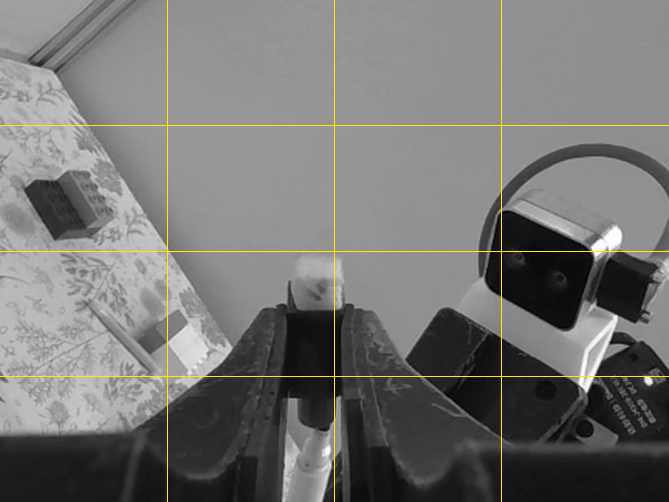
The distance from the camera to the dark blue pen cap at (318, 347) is 13.4 cm.
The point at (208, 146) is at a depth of 88.5 cm.
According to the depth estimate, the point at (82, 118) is 89.6 cm from the camera.
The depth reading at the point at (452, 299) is 83.0 cm.
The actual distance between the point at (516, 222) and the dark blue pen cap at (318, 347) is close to 14.2 cm.
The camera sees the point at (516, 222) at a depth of 25.2 cm.
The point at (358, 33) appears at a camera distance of 82.5 cm.
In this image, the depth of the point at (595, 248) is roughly 23.7 cm.
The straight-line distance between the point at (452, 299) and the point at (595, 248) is 59.9 cm.
